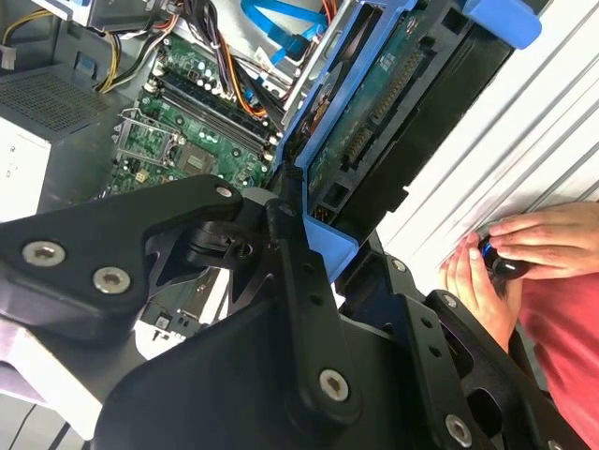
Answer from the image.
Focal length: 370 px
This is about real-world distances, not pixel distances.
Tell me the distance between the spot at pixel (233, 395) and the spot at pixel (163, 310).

~38.3 cm

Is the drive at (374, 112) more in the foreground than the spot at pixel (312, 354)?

no

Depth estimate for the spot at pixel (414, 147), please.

It's 11.2 cm away.

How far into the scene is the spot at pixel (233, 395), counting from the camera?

I'd say 6.4 cm.

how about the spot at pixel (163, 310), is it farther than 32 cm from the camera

yes

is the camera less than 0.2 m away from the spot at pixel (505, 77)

no

